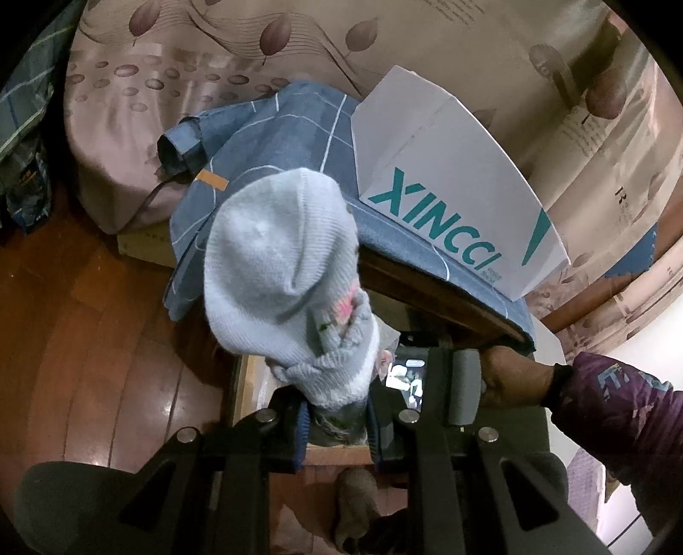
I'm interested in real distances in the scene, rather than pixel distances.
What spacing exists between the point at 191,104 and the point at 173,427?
62.6 cm

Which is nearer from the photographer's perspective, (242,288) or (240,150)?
(242,288)

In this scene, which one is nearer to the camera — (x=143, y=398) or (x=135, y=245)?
(x=143, y=398)

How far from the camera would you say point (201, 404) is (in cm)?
46.3

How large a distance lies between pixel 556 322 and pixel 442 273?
1.613 meters

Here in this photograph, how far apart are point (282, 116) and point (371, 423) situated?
0.962 feet

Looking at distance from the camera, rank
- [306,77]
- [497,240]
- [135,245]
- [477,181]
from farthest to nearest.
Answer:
[135,245] → [306,77] → [497,240] → [477,181]

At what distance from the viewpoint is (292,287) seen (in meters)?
0.074

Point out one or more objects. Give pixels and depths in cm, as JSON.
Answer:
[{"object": "white box", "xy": [461, 179], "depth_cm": 17.8}, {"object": "cloth-covered counter", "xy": [425, 247], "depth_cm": 22.2}, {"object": "pale knitted garment", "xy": [278, 273], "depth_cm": 7.2}]

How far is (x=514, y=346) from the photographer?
38.7 cm

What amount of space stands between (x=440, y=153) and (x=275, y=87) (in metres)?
0.421

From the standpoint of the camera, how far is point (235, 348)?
0.079 metres

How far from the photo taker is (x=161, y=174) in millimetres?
370

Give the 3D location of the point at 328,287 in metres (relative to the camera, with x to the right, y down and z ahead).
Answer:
(-0.002, -0.002, 0.077)

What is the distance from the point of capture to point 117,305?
1.435 ft

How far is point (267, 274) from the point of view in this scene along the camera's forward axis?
0.236 ft

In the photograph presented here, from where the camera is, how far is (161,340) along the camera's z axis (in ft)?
1.547

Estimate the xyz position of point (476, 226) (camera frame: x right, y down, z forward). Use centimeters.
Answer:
(13.3, -6.5, 21.8)
